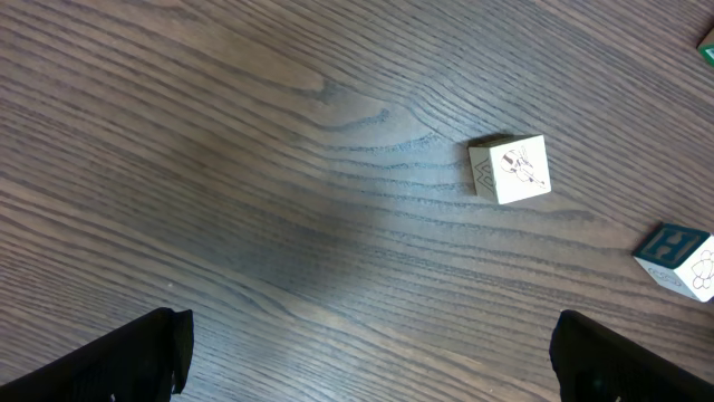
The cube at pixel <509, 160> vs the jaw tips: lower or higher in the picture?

higher

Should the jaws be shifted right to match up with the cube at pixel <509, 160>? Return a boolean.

true

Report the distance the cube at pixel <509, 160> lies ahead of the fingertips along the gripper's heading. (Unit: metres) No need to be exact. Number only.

0.11

